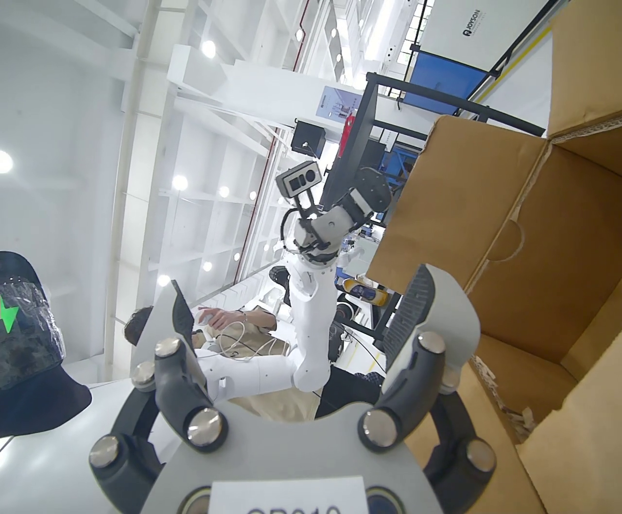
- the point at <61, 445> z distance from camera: 26 cm.
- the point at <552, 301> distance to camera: 27 cm.
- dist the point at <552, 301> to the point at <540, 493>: 25 cm.
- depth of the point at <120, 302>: 362 cm.
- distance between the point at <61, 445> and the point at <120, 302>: 427 cm.
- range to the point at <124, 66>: 266 cm.
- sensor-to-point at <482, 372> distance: 21 cm.
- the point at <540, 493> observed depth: 11 cm.
